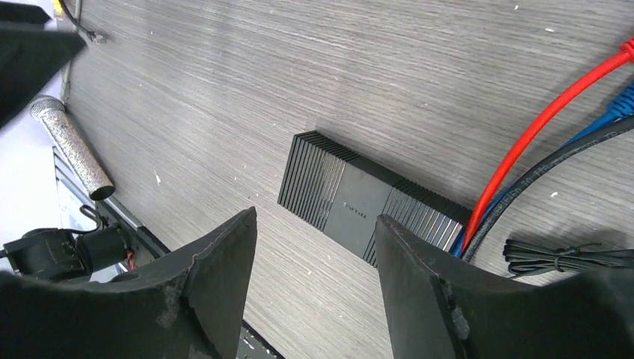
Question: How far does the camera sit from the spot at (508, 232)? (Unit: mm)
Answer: Around 205 mm.

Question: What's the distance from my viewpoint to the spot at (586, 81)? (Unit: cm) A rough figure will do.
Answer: Somewhere near 16 cm.

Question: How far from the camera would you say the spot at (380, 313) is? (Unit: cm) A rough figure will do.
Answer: The camera is 28 cm from the spot at (380, 313).

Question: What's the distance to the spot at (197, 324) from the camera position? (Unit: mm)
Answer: I'd say 80 mm.

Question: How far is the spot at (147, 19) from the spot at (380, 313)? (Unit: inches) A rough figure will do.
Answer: About 16 in, straight-line.

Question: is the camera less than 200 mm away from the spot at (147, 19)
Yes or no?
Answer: no

